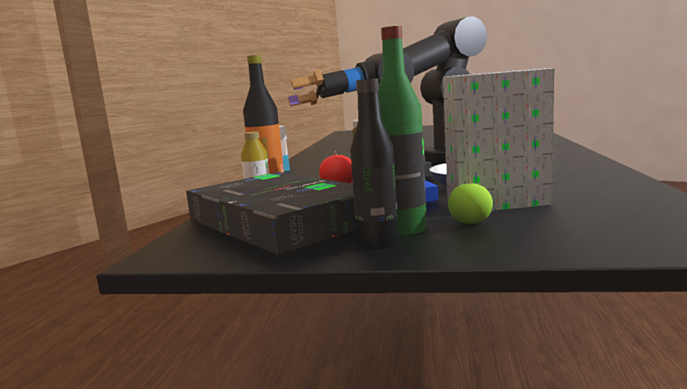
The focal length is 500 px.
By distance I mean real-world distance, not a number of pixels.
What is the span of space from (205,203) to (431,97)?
27.47 inches

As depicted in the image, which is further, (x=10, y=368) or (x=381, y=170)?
(x=10, y=368)

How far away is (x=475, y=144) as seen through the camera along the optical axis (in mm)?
805

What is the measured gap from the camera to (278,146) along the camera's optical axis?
1.109 metres

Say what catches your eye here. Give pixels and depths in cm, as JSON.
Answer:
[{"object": "box", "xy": [501, 135], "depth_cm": 80.6}, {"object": "bottle", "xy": [403, 134], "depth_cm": 71.0}]

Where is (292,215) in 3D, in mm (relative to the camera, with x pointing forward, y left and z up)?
(706, 73, -29)

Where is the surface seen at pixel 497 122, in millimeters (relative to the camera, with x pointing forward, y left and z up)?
(801, -248, 116)

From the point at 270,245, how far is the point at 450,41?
0.793m

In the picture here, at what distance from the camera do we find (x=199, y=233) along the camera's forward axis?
838 millimetres

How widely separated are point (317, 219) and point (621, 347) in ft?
4.426

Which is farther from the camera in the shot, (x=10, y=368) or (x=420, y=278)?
(x=10, y=368)

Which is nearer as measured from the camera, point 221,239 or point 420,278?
point 420,278

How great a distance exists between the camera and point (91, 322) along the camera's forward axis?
82.23 inches

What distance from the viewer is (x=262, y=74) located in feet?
3.562

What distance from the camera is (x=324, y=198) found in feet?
2.509

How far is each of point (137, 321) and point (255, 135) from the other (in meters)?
1.391

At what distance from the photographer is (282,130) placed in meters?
1.377

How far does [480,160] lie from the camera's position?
81.1 cm
